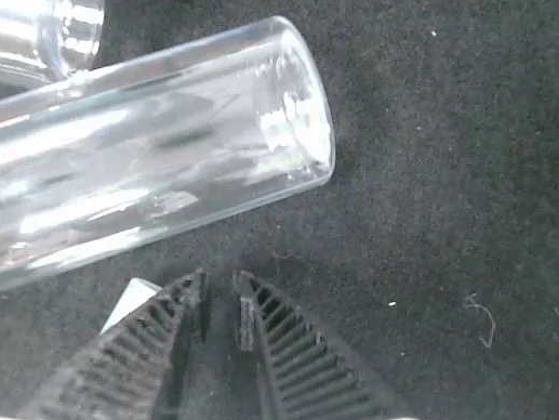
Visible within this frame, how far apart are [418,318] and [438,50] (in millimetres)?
78

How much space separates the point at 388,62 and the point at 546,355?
0.314 ft

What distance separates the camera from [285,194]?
139mm

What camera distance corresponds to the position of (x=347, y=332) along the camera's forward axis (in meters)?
0.140

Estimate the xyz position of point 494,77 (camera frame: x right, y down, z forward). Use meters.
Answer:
(0.063, -0.039, 0.149)

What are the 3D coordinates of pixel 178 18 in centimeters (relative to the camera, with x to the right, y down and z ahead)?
(-2.9, -5.5, 13.9)

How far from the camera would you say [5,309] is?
130 millimetres

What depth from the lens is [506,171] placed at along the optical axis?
148mm

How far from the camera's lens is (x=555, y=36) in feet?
0.496

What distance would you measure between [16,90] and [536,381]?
168 millimetres

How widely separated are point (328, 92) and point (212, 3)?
0.137 feet

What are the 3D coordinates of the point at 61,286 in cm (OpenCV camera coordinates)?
(-6.0, 2.1, 13.2)

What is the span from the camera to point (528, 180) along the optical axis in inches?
5.84

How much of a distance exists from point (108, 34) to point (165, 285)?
0.238ft

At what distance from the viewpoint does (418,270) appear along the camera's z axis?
0.143 metres

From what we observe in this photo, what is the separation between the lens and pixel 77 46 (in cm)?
13.3

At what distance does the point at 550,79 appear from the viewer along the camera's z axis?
15.0 centimetres

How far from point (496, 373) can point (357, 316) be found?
0.043 meters
